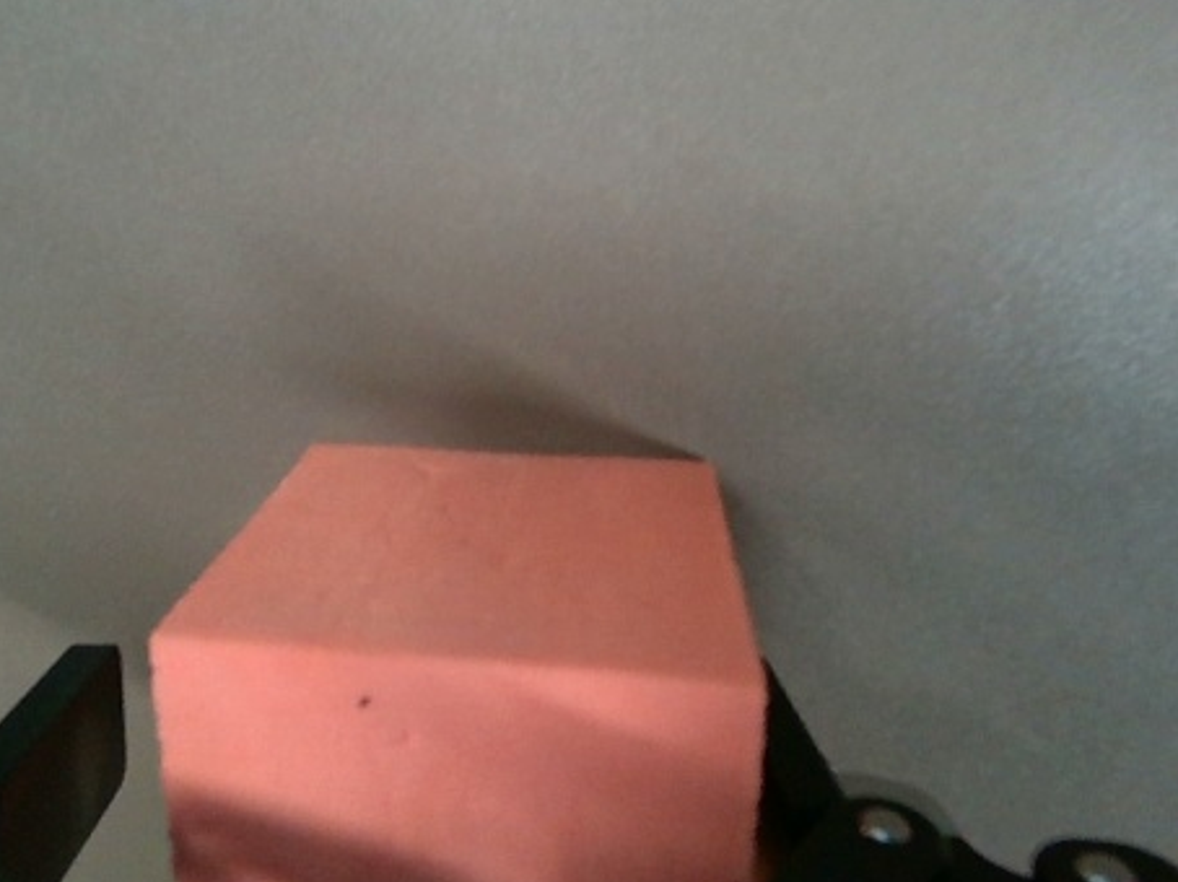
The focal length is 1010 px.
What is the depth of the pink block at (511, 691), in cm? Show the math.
Actual size ~ 6.2 cm
Edge pixels: (154, 691), (764, 691)
Size in the image = 764 - 154 = 610 px
Distance = focal length * actual size / size in the image = 1010 * 6.2 / 610 = 10.3 cm
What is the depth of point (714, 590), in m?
0.114
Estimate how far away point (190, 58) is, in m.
0.147
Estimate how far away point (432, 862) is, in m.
0.104
